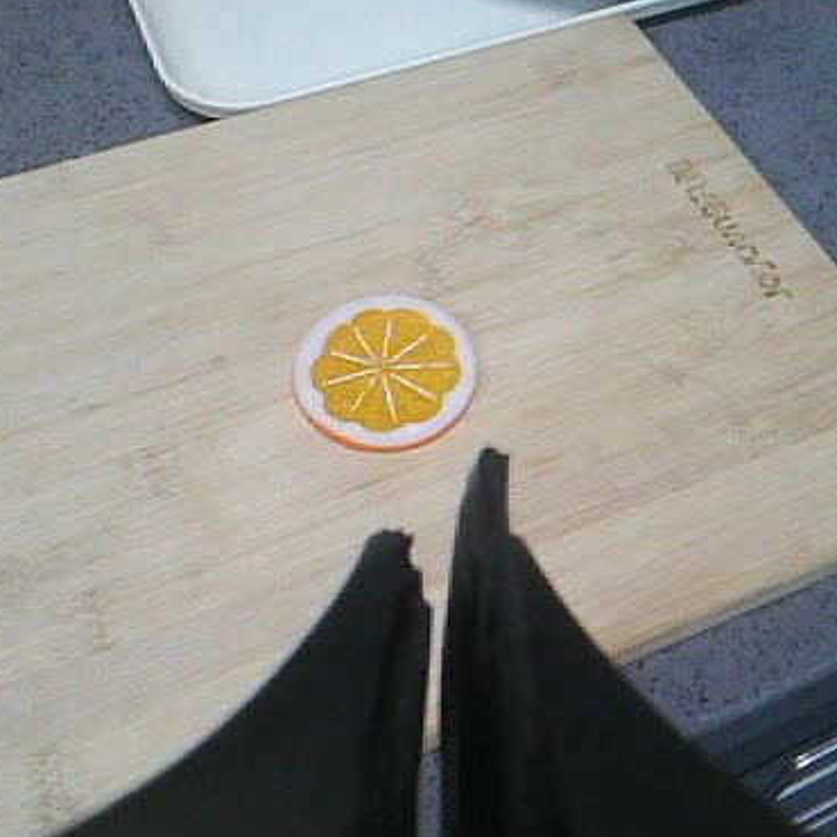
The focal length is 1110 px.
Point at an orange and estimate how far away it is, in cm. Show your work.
Location: (387, 363)
Edges: (295, 373), (476, 373)
Span in the image = 476 − 295 = 181 px
Real span ≈ 5.6 cm
Distance from the camera = focal length × real span ÷ span in the image = 1110 × 5.6 ÷ 181 = 34.3 cm
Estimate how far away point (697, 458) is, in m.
0.329
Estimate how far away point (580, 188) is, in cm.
39.3
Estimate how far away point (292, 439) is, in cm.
33.0
